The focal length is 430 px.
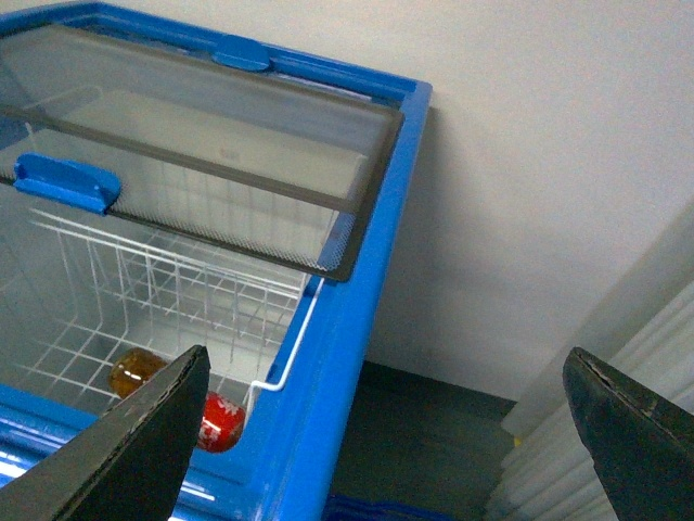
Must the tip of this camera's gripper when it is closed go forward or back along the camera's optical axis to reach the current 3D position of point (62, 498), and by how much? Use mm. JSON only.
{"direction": "back", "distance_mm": 41}

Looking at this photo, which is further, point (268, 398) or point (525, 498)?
point (525, 498)

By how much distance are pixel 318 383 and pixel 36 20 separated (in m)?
0.653

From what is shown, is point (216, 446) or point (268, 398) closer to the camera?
point (268, 398)

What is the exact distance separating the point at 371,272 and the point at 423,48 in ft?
1.388

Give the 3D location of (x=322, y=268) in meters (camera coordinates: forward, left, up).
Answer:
(0.332, 0.019, -0.002)

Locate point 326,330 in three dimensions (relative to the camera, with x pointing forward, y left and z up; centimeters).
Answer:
(30.6, 1.4, -4.6)

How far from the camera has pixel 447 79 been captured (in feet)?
2.019

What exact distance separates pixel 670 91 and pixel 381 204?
18.05 inches

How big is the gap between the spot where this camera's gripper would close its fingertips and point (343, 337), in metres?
0.188

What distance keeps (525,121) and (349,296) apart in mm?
461

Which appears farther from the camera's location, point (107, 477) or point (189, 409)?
point (189, 409)

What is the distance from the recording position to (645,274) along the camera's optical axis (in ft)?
2.228

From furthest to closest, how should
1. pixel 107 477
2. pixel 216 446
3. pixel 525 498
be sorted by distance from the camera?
1. pixel 525 498
2. pixel 216 446
3. pixel 107 477

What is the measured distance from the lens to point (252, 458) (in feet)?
0.875

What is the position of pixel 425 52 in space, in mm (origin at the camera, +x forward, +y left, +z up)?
(603, -110, 299)

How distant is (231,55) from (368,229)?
388mm

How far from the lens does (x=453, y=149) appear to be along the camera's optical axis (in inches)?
26.39

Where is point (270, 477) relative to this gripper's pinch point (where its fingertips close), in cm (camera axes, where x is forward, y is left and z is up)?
(15.2, 5.3, -10.2)

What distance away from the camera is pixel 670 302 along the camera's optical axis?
22.94 inches

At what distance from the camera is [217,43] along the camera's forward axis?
616 millimetres

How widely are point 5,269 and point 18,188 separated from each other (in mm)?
261

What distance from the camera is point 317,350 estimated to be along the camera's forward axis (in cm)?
30.3

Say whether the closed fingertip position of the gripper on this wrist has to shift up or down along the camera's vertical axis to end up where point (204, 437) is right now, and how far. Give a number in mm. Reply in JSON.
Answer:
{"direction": "down", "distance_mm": 174}

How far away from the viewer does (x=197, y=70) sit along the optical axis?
1.847 ft

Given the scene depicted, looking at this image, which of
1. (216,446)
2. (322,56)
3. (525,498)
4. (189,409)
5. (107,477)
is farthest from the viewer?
(525,498)

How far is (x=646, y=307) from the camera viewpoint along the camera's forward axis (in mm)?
648
